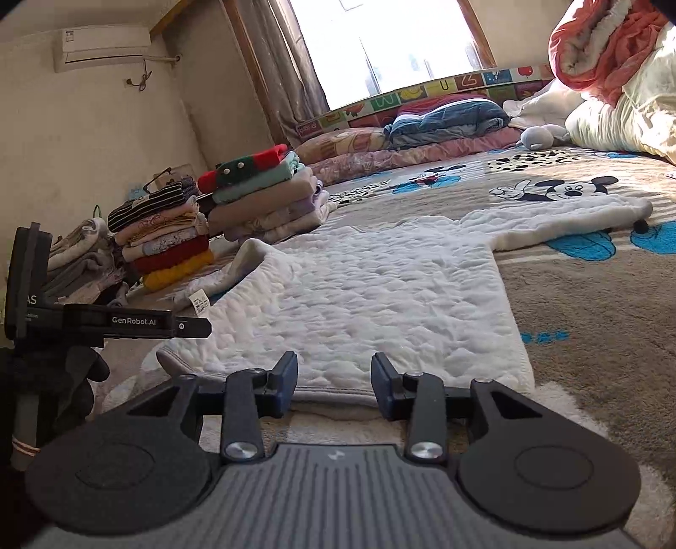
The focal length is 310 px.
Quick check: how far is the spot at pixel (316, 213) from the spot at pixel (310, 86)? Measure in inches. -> About 57.3 inches, straight-line.
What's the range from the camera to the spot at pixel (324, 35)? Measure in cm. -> Somewhere near 151.2 centimeters.
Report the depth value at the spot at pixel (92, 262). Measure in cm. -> Depth: 54.2 centimeters.
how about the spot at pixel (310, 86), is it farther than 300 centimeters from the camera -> nope
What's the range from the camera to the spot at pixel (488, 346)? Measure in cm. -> Close to 15.9 centimeters.
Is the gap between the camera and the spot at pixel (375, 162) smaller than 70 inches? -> yep
